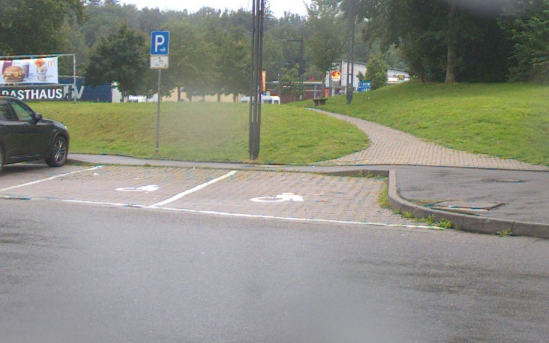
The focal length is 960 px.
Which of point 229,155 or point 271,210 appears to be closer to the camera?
point 271,210

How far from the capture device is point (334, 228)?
1179 centimetres

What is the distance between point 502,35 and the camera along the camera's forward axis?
154 ft

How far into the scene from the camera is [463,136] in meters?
26.5

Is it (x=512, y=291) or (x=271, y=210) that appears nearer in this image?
(x=512, y=291)

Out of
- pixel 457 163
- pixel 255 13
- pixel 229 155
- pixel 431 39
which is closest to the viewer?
pixel 457 163

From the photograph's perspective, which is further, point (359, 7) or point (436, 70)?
point (436, 70)

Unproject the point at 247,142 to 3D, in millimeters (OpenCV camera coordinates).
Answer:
(-733, -751, 26039)

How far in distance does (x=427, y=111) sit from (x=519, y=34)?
9597 mm

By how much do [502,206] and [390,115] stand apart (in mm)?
24023

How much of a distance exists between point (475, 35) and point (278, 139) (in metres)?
21.7

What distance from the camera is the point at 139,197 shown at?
15929 millimetres

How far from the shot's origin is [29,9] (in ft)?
169

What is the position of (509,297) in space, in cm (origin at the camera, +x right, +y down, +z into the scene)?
(183, 93, 743)

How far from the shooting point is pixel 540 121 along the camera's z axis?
2841 cm

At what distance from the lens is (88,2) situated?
56.2 meters

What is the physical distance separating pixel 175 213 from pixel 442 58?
3813cm

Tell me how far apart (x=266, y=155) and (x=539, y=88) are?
17.7 metres

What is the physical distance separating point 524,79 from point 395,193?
1194 inches

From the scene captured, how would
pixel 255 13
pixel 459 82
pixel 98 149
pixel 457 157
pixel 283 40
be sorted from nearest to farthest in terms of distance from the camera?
pixel 457 157 < pixel 255 13 < pixel 98 149 < pixel 459 82 < pixel 283 40

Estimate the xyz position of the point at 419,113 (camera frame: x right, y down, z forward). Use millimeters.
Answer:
(5195, -1991, 34157)

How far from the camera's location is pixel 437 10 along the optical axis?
48.3m

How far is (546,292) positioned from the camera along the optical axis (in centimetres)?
779
